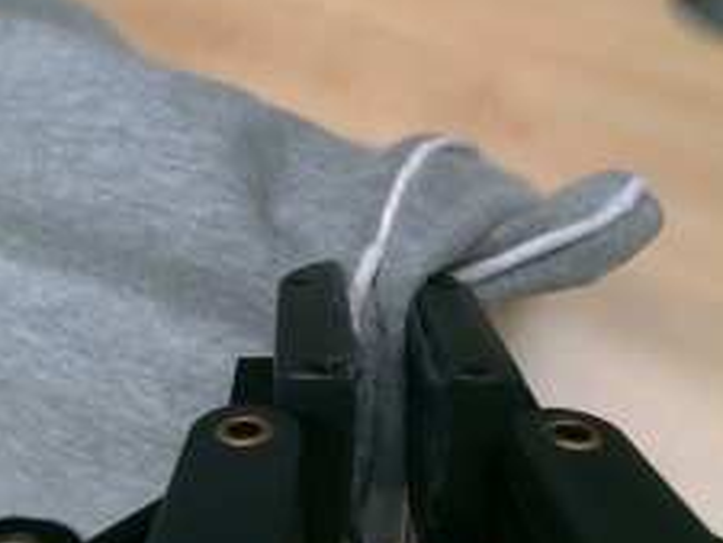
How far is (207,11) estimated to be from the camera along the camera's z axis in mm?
287

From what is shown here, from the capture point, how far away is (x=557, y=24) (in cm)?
26.4

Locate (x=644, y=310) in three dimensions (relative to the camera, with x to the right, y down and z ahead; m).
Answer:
(0.081, 0.011, 0.206)

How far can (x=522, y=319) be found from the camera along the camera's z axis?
0.21 meters

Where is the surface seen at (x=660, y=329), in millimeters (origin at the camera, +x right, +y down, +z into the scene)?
(84, 17, 202)

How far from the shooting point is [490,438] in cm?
7.4

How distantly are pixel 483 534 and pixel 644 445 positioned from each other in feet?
0.41

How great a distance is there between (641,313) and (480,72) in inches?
4.10

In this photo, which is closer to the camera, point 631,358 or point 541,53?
point 631,358

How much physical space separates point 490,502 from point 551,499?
0.59 inches

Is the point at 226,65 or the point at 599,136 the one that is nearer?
the point at 599,136

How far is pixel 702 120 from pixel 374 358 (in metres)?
0.19

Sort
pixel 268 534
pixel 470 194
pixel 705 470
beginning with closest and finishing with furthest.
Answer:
pixel 268 534 → pixel 470 194 → pixel 705 470

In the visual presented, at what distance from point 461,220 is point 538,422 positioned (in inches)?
1.36

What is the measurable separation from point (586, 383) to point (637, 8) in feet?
0.49

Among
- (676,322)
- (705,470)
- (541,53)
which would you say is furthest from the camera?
(541,53)

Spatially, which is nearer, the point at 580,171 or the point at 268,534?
the point at 268,534

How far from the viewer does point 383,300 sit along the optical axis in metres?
0.09

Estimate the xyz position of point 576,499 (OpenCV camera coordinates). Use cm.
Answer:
(1.9, 2.0, 6.2)

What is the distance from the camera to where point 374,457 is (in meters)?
0.09

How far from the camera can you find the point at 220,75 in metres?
0.27

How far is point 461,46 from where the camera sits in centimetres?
26.3

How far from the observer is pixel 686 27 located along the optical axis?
0.844 ft
